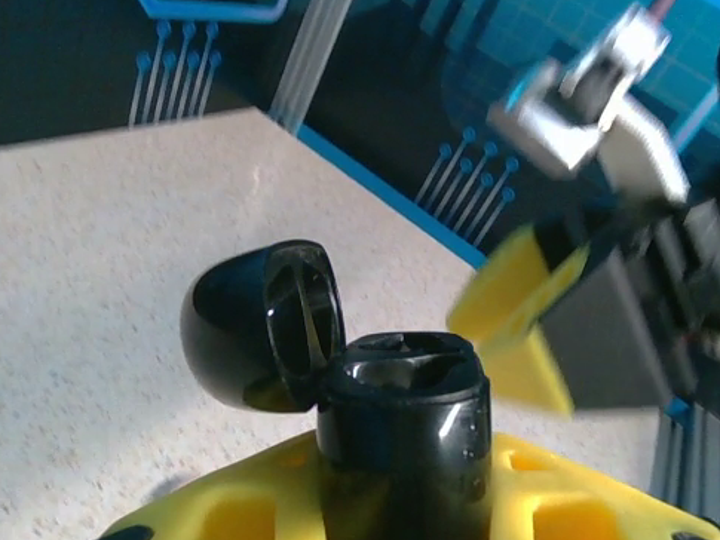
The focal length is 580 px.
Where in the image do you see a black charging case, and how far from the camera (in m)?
(403, 466), 0.065 m

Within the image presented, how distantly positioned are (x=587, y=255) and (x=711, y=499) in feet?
1.851

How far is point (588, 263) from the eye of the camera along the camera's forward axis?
0.636 feet

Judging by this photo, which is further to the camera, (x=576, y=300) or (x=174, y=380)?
(x=174, y=380)

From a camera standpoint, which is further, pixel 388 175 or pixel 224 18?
pixel 388 175

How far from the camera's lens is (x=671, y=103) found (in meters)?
0.647

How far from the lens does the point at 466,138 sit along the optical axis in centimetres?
79.6

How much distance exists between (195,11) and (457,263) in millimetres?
443

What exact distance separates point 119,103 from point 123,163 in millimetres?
77

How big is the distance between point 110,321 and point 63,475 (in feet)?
0.445

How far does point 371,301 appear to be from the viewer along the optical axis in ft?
2.078

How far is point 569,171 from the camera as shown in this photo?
0.225 m

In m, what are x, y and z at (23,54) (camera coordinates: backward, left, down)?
(-0.539, 0.306, -0.197)

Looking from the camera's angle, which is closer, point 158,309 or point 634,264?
point 634,264

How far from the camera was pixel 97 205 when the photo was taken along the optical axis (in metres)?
0.575

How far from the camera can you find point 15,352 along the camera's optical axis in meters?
0.425

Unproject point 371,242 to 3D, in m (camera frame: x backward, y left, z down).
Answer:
(-0.724, -0.016, -0.035)

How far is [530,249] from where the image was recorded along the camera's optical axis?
26.8cm
